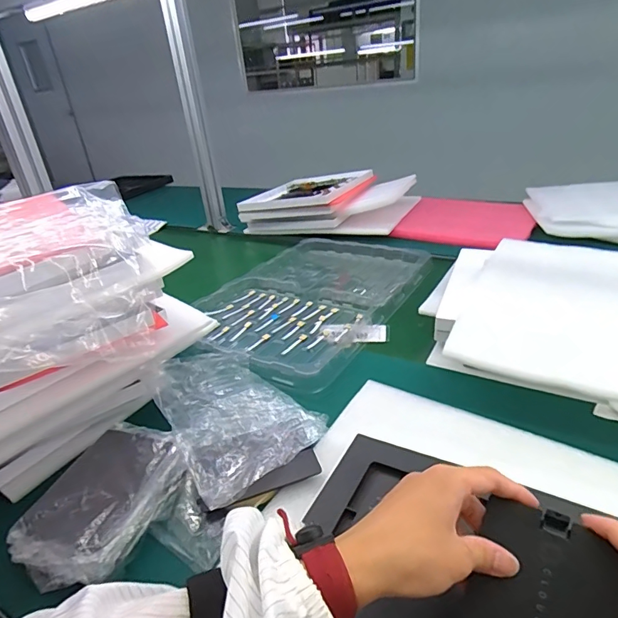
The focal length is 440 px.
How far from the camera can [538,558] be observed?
0.924ft

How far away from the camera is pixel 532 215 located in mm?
1007

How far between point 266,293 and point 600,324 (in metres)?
0.534

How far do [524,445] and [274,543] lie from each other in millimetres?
321

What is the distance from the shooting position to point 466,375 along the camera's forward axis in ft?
1.851

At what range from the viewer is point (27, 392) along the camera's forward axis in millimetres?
437

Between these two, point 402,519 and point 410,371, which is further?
point 410,371

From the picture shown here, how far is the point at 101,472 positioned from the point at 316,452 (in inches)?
8.39

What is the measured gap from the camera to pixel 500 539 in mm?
294

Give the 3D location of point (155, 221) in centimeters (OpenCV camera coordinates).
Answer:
(-44.6, -25.4, 128.1)

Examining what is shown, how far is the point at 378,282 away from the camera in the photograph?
0.843m

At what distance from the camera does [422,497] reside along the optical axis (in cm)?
26.8

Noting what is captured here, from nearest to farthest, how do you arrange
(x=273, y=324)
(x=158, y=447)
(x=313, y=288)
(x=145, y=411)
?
(x=158, y=447) < (x=145, y=411) < (x=273, y=324) < (x=313, y=288)

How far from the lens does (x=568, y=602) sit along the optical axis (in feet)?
0.873

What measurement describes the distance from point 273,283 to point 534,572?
2.121 ft

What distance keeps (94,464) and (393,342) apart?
424mm

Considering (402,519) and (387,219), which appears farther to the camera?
(387,219)

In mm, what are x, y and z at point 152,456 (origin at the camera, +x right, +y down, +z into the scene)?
(-153, 144, 431)

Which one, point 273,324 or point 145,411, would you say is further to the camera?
point 273,324

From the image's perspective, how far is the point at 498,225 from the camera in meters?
1.020

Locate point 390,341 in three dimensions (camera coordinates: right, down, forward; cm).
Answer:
(12.4, 5.0, 66.8)

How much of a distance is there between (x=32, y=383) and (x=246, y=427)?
0.723 feet

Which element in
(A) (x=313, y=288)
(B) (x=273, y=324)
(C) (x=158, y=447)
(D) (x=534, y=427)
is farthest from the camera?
(A) (x=313, y=288)
